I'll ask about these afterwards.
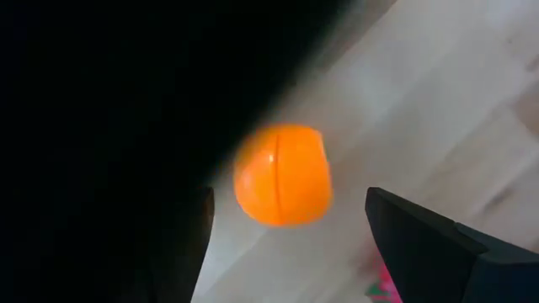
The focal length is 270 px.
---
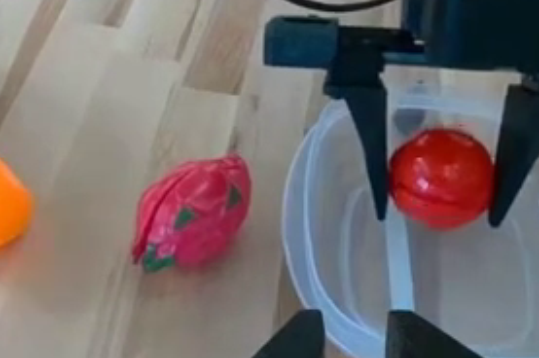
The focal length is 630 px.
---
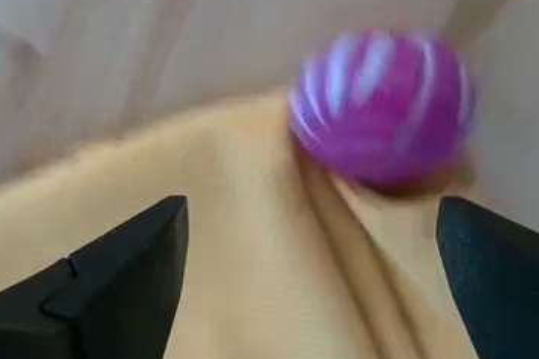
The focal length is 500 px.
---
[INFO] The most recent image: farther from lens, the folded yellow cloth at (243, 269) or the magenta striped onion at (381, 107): the folded yellow cloth
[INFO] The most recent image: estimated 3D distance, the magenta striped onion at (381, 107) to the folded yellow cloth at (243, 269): 3.4 inches
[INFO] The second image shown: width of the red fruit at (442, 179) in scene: 2.0 inches
